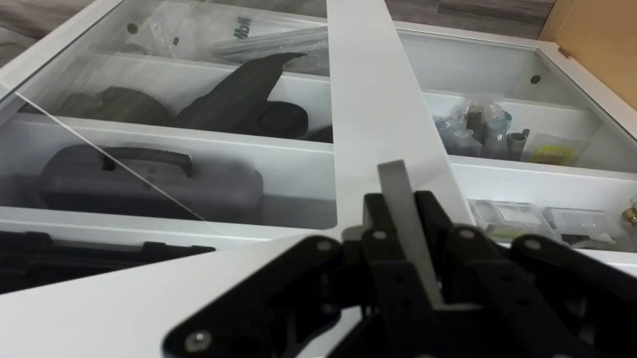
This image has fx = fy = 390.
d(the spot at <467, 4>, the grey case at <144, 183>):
1.079 m
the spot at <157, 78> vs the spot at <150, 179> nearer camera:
the spot at <150, 179>
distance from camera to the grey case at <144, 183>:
0.618 m
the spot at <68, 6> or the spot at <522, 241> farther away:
the spot at <68, 6>
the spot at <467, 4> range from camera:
1.199 m
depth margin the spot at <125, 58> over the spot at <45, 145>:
0.182 m
